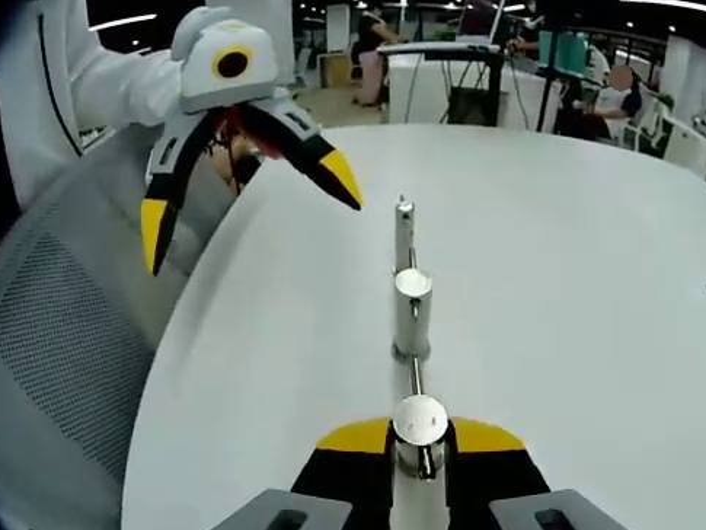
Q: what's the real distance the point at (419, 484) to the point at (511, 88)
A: Approx. 85.6 inches
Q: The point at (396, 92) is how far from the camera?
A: Approx. 74.6 inches
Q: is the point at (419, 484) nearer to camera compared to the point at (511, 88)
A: Yes
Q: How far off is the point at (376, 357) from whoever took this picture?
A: Approx. 7.7 inches
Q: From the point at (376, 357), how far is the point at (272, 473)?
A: Approx. 4.0 inches
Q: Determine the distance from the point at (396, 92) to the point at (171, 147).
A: Approx. 81.6 inches
